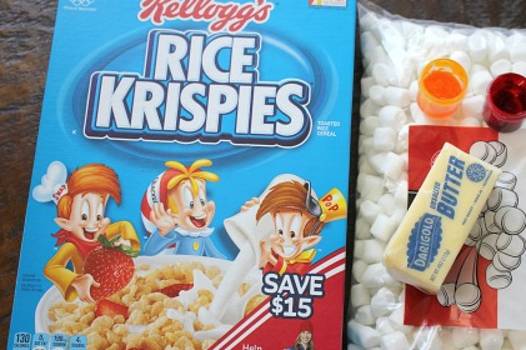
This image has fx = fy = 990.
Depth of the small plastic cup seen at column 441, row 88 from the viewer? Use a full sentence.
The distance between the lens and the small plastic cup seen at column 441, row 88 is 57.4cm.
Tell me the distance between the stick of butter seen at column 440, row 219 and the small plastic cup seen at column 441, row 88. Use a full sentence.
The distance of the stick of butter seen at column 440, row 219 from the small plastic cup seen at column 441, row 88 is about 8.2cm.
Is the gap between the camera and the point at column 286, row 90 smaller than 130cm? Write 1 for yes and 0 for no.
1
